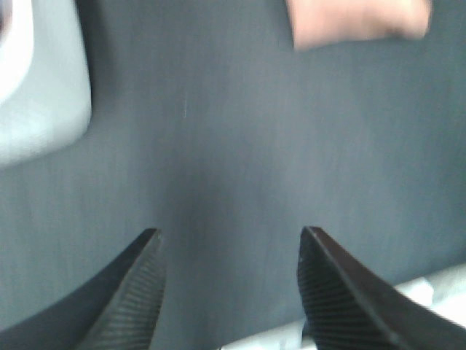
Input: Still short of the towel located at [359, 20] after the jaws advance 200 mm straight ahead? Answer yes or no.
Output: Yes.
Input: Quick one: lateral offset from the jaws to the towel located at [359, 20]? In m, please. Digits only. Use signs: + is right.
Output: 0.166
